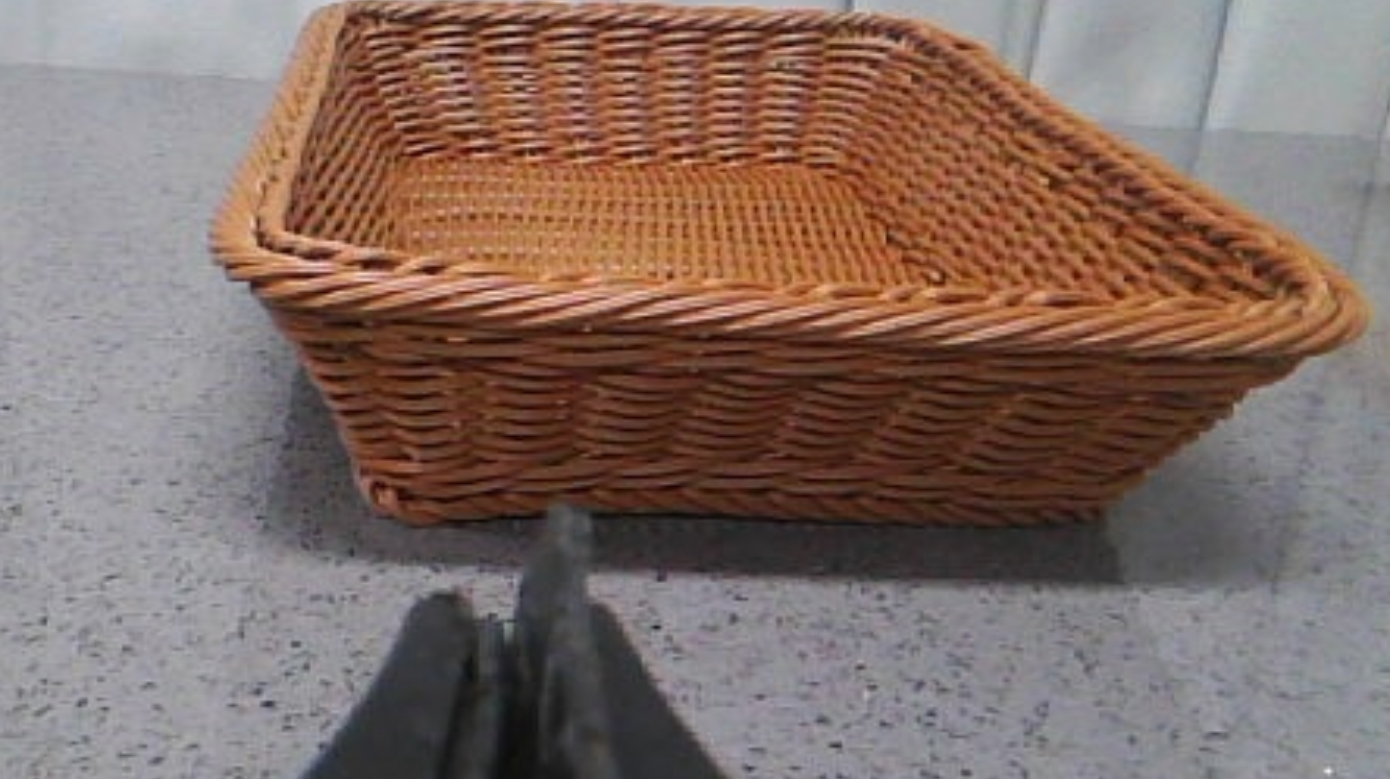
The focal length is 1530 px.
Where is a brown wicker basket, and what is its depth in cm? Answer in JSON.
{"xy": [774, 258], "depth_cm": 50.1}
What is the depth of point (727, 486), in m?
0.335
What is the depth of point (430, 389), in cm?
31.0
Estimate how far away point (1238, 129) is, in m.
0.784
